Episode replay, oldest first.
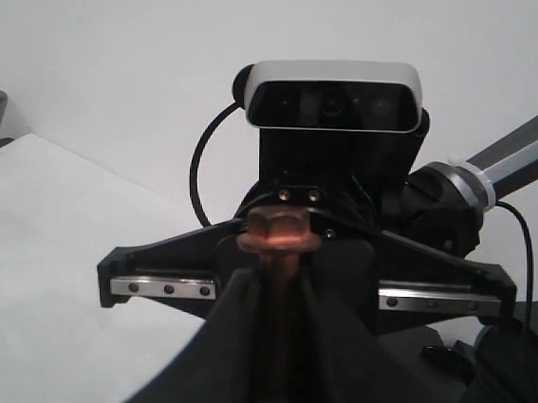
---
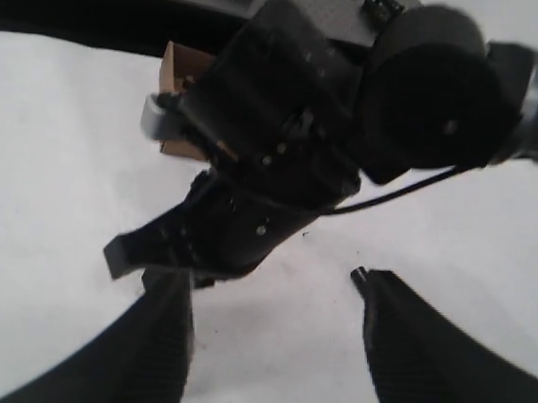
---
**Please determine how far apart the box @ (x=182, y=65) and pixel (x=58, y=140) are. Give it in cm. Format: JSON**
{"answer_cm": 20.4}

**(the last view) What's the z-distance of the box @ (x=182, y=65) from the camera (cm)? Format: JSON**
{"answer_cm": 61.5}

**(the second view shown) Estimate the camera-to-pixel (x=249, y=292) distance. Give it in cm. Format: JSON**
{"answer_cm": 46.2}

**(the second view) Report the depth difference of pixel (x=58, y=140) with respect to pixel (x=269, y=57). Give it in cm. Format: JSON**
{"answer_cm": 26.0}

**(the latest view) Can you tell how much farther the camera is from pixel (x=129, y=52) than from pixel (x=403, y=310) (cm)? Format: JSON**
{"answer_cm": 54.3}

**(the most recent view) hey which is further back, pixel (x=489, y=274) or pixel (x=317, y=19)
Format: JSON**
{"answer": "pixel (x=317, y=19)"}

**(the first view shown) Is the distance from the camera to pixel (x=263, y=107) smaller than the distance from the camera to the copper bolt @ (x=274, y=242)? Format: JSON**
{"answer": false}

